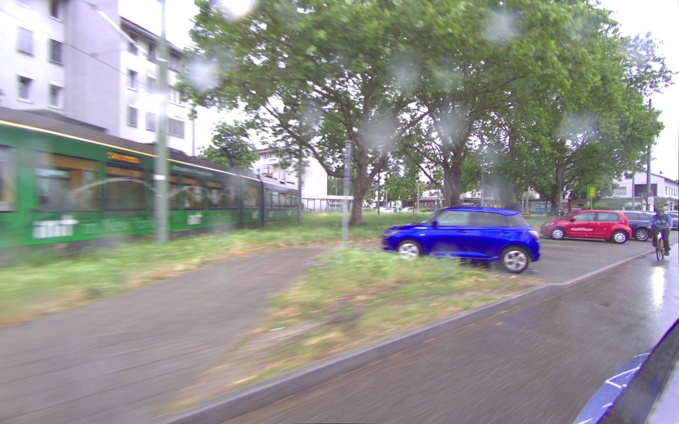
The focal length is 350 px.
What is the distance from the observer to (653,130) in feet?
86.7

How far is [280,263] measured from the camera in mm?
8007

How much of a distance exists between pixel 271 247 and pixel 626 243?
15.1 meters

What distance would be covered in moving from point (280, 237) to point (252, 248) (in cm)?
129

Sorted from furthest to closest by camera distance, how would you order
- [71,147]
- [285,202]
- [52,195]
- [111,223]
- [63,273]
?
[285,202], [111,223], [71,147], [52,195], [63,273]

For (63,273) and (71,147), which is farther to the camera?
(71,147)

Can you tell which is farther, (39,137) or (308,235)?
(308,235)

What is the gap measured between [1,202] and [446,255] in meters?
9.02

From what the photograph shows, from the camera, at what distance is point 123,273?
6018mm

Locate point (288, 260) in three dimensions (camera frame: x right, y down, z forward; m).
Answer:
(-1.11, 1.23, 8.42)

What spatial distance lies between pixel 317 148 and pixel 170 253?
1579 cm

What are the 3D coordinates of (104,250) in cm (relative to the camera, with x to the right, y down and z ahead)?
(-553, 99, 841)

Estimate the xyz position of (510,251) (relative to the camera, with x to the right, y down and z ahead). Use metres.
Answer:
(4.04, 0.97, 8.10)

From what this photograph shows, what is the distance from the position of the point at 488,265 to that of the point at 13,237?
10.5 metres

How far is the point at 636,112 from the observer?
2612 centimetres

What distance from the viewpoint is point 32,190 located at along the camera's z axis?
23.8ft

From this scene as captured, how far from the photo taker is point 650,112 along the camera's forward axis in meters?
25.5

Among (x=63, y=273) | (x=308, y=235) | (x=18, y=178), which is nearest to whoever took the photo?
(x=63, y=273)

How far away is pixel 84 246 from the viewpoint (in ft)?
27.0

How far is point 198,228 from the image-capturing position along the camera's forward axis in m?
13.8

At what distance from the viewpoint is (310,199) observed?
199 feet

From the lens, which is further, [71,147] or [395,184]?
[395,184]

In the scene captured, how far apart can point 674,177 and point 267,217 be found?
8201 centimetres
